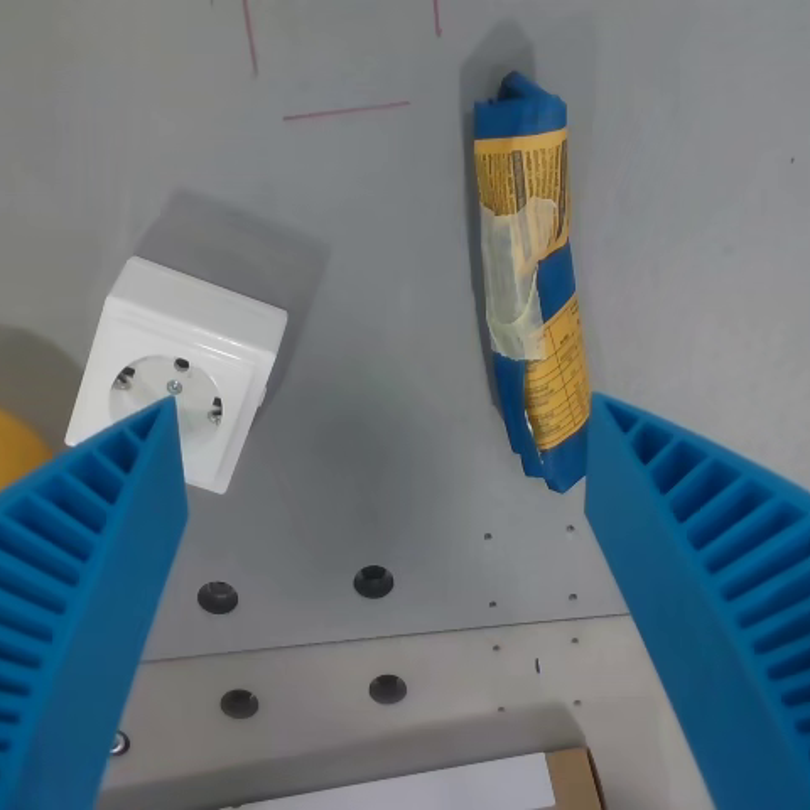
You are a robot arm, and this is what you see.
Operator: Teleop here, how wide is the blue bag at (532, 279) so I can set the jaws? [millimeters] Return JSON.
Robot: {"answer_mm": 35}
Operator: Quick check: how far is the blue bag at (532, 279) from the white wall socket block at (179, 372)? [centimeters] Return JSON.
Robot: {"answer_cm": 13.2}
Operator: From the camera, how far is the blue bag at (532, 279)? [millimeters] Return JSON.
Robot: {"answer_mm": 363}
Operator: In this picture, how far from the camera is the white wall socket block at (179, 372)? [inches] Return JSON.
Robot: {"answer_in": 14.7}
